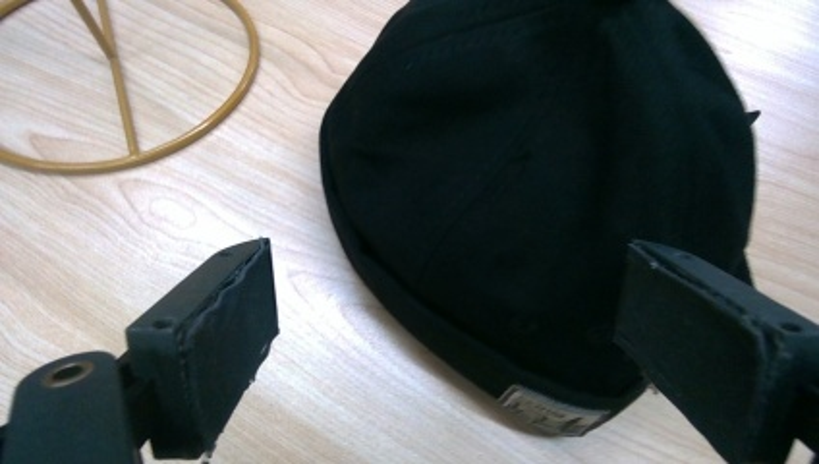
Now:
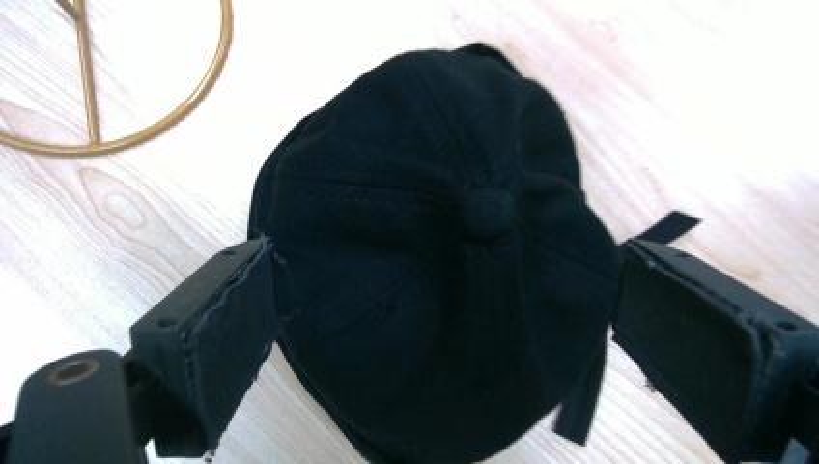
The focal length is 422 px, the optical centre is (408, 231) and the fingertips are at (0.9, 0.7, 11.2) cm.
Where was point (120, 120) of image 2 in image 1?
[159, 133]
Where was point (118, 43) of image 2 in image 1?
[152, 72]
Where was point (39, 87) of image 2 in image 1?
[74, 119]
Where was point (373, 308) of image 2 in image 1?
[505, 165]
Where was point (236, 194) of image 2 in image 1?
[291, 175]
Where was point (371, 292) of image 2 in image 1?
[496, 154]
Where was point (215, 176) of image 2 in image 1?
[265, 164]
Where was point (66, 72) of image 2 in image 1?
[102, 102]
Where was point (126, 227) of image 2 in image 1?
[175, 228]
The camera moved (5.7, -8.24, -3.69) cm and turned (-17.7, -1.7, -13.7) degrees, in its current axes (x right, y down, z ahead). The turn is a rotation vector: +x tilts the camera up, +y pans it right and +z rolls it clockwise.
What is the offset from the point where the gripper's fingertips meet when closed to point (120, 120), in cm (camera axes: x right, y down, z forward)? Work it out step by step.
Match in image 1: (159, 133)
Lens distortion: small
With the camera's turn undone = (159, 133) rotated by (17.7, 1.7, 13.7) degrees = (189, -83)
Parallax in y = -83 - 120 = -203 px
Pixels from centre = -83 - 231 = -314 px
Depth = (focal length · move down - pixels from centre · move ahead) / parallax = (422 · (-8.24) - (-314) · (-3.69)) / (-203) = (-3477.28 - 1158.66) / (-203) = -4635.94 / (-203) = 22.8 cm
Right of the camera ≈ -15.7 cm
Down from the camera ≈ -6.1 cm
Offset = (right, down, depth) - fingertips = (-15.7, -6.1, 22.8) - (0.9, 0.7, 11.2) = (-16.6, -6.8, 11.6) cm
If I closed now, would that point be between the fingertips? no
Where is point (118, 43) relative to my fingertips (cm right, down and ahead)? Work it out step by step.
Match in image 1: (152, 72)
Lens distortion: small
With the camera's turn undone = (152, 72) rotated by (17.7, 1.7, 13.7) degrees = (186, -169)
Parallax in y = -169 - 43 = -212 px
Pixels from centre = -169 - 231 = -400 px
Depth = (focal length · move down - pixels from centre · move ahead) / parallax = (422 · (-8.24) - (-400) · (-3.69)) / (-212) = (-3477.28 - 1476) / (-212) = -4953.28 / (-212) = 23.4 cm
Right of the camera ≈ -16.3 cm
Down from the camera ≈ -10.6 cm
Offset = (right, down, depth) - fingertips = (-16.3, -10.6, 23.4) - (0.9, 0.7, 11.2) = (-17.2, -11.3, 12.2) cm
If I closed now, would that point be between the fingertips? no
